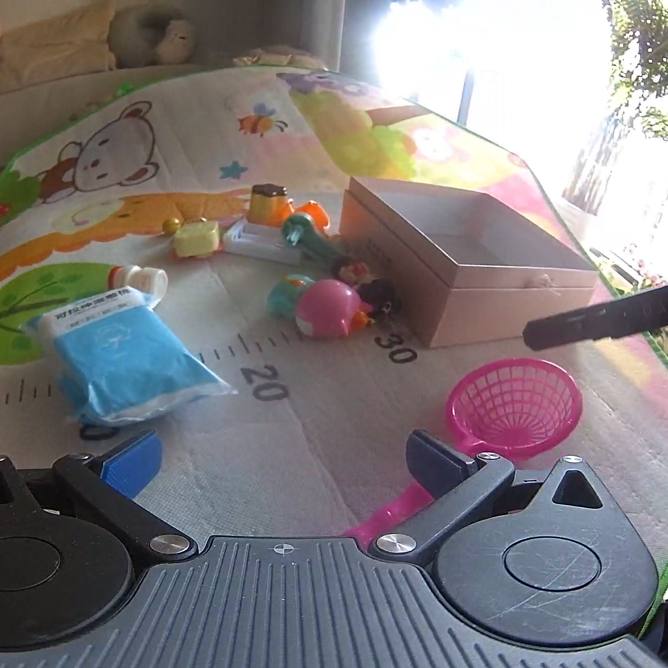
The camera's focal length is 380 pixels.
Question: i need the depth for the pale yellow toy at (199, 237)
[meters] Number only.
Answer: 0.320

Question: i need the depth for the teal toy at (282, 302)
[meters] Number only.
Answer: 0.270

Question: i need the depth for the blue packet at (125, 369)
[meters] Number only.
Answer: 0.168

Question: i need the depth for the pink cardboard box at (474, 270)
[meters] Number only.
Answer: 0.230

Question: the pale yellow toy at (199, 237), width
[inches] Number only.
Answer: 1.6

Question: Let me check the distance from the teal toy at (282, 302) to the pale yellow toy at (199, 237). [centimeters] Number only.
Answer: 10.8

